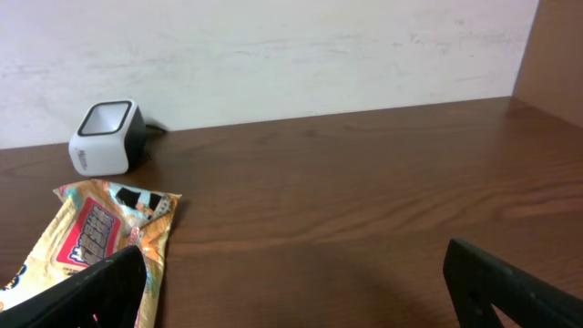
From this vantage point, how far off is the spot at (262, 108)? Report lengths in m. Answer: Roughly 0.603 m.
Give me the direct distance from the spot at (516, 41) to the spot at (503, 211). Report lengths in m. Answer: roughly 0.441 m
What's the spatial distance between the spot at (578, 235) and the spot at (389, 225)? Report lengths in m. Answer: Best guess: 0.187 m.
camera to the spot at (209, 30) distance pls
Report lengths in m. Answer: 0.522 m from the camera.
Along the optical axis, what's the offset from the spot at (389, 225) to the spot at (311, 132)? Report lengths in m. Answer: The spot at (311, 132) is farther by 0.218 m.
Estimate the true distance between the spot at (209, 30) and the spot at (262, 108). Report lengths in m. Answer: That's roughly 0.173 m.
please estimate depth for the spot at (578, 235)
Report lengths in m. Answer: About 0.301 m.
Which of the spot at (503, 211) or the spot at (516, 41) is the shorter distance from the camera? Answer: The spot at (503, 211) is nearer.
